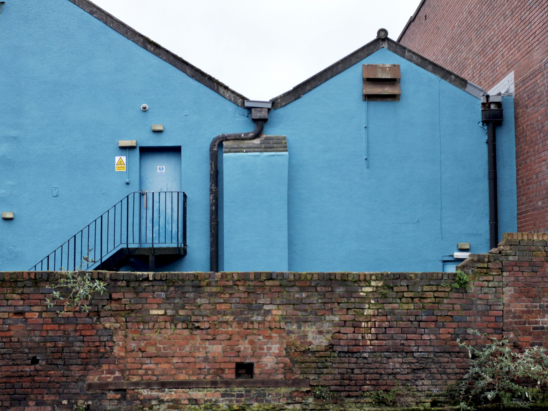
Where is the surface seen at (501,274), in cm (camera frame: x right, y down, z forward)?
(275, 84, 681)

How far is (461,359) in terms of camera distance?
669 cm

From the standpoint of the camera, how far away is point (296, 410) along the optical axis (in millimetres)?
6459

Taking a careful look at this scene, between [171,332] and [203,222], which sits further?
[203,222]

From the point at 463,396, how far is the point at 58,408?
184 inches

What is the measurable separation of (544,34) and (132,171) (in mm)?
7779

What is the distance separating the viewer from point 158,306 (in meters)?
6.51

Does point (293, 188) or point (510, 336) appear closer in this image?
point (510, 336)

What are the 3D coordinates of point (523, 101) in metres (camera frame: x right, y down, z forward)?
(4.68, -1.95, 10.54)

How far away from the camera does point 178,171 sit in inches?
430

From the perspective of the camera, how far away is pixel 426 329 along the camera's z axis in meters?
6.70

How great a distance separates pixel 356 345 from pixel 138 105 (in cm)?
653

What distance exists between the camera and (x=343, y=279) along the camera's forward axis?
6.69 m

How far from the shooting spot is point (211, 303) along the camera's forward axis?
6558mm

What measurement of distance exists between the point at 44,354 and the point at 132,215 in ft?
14.7

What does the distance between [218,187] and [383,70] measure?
390 centimetres

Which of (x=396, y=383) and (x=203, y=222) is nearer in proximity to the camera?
(x=396, y=383)

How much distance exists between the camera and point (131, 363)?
252 inches

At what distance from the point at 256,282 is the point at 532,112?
6.60 m

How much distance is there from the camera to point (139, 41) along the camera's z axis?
10.7 m

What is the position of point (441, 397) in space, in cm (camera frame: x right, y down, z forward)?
(197, 227, 662)
